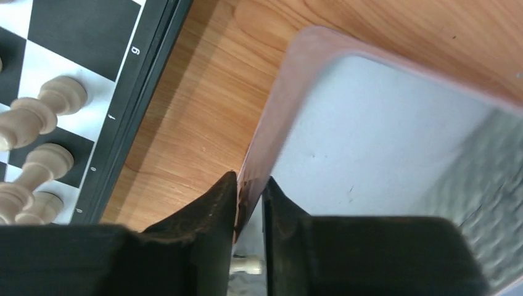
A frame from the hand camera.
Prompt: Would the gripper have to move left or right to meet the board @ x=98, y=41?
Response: Left

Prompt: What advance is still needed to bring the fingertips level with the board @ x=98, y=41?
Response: 2.0 cm

